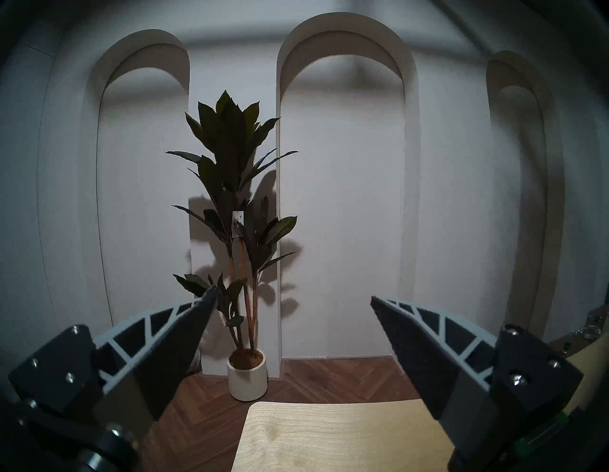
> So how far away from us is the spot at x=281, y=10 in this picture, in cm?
110.6 cm
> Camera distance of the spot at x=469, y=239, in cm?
127.1 cm
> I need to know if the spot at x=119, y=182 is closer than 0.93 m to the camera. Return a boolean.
false
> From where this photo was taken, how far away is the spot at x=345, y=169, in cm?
140.8 cm
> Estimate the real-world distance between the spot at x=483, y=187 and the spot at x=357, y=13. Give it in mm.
1252 mm
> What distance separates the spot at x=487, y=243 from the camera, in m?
1.275 m
